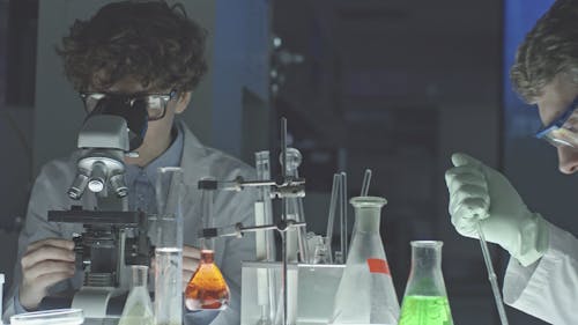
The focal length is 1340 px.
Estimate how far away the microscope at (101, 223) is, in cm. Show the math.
Edge pixels: (101, 99), (103, 317)
Actual span ≈ 26.8 cm
Span in the image = √((103 - 101)² + (317 - 99)²) = 218 px
Depth = focal length × actual span / span in the image = 1340 × 26.8 / 218 = 164.7 cm
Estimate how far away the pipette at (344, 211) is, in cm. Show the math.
Edge pixels: (342, 171), (344, 262)
Actual span ≈ 12.2 cm
Span in the image = √((344 - 342)² + (262 - 171)²) = 91 px
Depth = focal length × actual span / span in the image = 1340 × 12.2 / 91 = 179.6 cm
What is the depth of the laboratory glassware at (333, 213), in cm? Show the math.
Edge pixels: (336, 173), (327, 263)
Actual span ≈ 12.1 cm
Span in the image = √((336 - 327)² + (263 - 173)²) = 90 px
Depth = focal length × actual span / span in the image = 1340 × 12.1 / 90 = 180.2 cm
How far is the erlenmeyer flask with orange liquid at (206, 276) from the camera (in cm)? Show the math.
Edge pixels: (206, 249), (206, 310)
Actual span ≈ 7.5 cm
Span in the image = 310 - 249 = 61 px
Depth = focal length × actual span / span in the image = 1340 × 7.5 / 61 = 164.8 cm
